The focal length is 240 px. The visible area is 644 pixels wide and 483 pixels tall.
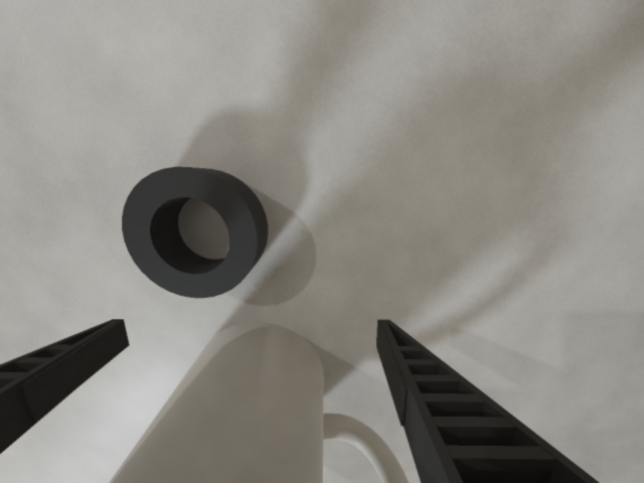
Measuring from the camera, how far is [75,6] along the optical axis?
9.3 centimetres

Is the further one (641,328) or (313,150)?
(641,328)

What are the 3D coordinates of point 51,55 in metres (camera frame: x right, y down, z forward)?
(-0.110, -0.075, 0.097)

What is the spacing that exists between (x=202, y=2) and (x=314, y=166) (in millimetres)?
74

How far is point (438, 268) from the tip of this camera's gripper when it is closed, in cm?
9.2

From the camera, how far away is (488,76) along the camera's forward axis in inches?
3.81

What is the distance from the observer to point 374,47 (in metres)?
0.095

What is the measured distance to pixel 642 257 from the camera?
0.116 m

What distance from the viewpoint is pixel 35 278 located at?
0.123 meters

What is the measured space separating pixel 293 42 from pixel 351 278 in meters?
0.104

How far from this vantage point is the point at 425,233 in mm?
114

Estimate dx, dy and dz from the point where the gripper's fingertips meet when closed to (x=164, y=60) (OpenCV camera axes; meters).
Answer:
(-0.039, -0.106, 0.012)

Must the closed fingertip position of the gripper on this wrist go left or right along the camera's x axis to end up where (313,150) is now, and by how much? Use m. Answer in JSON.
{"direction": "right", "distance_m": 0.021}

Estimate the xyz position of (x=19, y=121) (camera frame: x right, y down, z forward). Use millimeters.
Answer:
(-131, -52, 103)

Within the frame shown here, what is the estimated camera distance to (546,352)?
0.428 feet

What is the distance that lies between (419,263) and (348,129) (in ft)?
0.233

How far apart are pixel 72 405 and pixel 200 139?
17.8 centimetres

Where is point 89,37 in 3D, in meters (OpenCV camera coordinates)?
(-0.093, -0.081, 0.095)

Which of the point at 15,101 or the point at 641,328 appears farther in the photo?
the point at 641,328

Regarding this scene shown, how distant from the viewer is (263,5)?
0.301ft

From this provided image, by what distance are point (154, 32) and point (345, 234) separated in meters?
0.113

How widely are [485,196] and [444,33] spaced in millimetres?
68

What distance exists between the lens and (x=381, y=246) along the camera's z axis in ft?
0.380

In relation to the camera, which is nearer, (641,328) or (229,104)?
(229,104)
